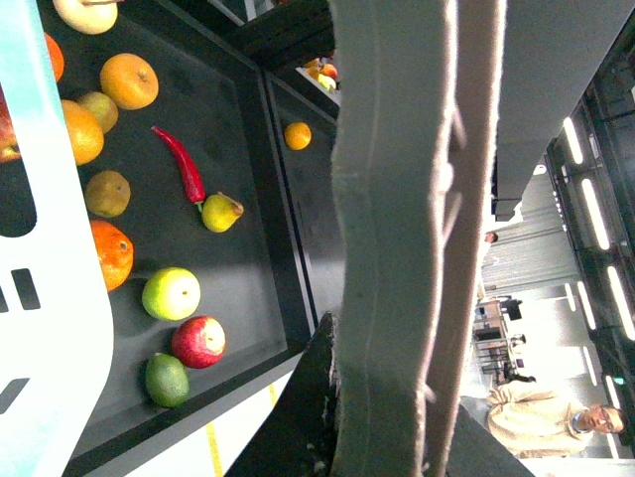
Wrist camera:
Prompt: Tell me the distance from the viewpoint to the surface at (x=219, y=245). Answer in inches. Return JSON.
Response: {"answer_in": 30.2}

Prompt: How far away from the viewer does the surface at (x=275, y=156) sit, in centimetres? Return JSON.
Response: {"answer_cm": 92.7}

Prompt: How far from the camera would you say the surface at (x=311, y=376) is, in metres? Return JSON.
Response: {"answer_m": 0.074}

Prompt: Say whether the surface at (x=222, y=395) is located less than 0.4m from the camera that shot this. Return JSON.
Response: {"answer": false}

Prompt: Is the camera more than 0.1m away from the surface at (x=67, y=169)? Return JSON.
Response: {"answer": true}

